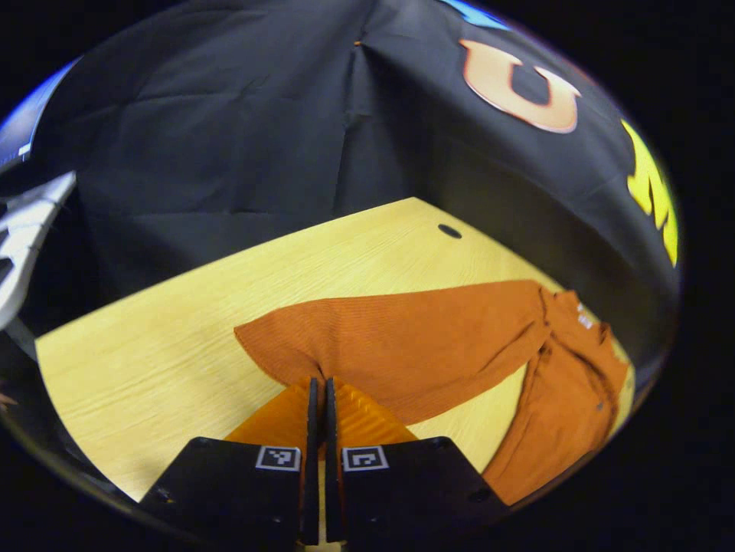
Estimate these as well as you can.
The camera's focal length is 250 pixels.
camera distance: the spot at pixel 263,273 less than the spot at pixel 399,450?
=> No.
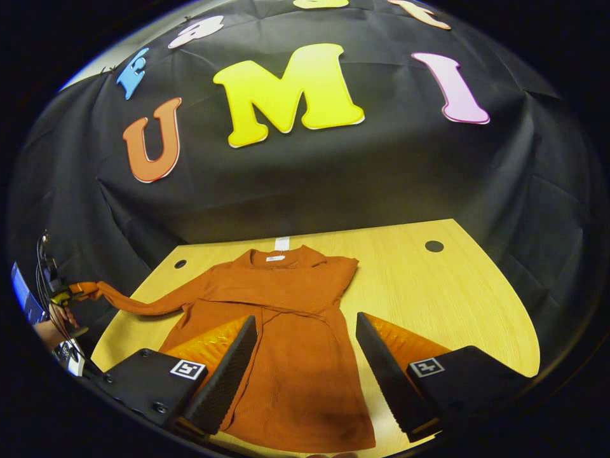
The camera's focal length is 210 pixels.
camera distance: the spot at pixel 338,83 less than the spot at pixel 257,154?
=> Yes.
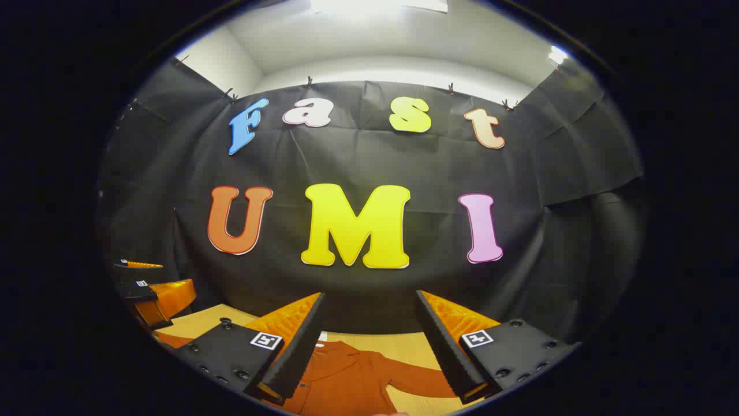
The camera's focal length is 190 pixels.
camera distance: the spot at pixel 482,103 less than the spot at pixel 252,275?
=> No.
